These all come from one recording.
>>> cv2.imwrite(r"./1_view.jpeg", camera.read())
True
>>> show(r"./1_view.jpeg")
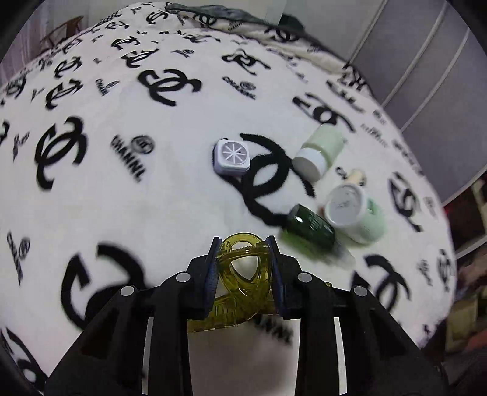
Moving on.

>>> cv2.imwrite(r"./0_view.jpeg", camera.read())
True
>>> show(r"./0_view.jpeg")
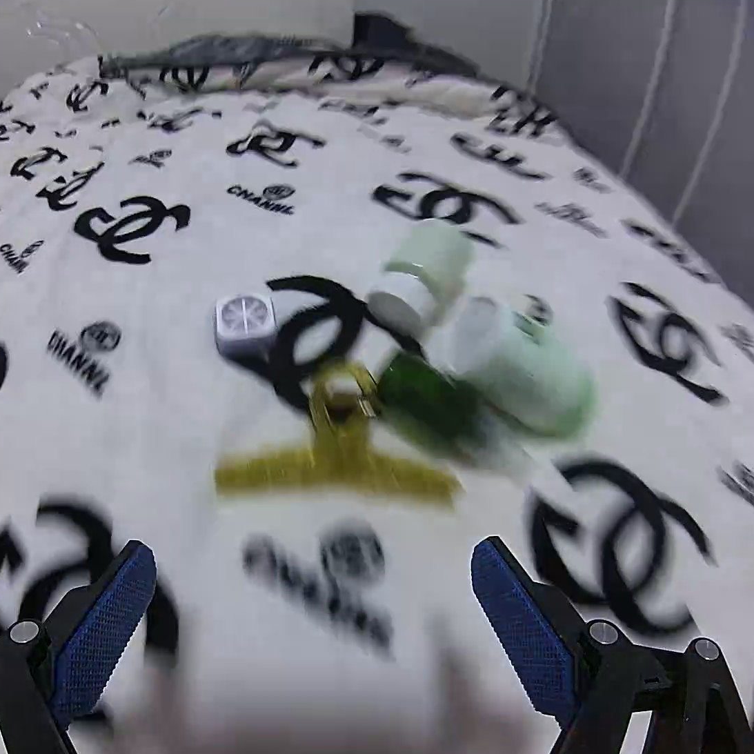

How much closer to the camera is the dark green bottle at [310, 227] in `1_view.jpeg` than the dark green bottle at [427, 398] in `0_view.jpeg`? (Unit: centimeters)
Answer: 4
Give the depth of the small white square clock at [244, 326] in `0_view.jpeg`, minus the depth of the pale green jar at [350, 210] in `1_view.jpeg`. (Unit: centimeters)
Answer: 6
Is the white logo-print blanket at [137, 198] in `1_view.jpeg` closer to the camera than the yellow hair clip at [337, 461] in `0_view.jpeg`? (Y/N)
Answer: Y.
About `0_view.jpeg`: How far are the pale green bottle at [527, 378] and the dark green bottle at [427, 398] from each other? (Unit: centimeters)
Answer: 5
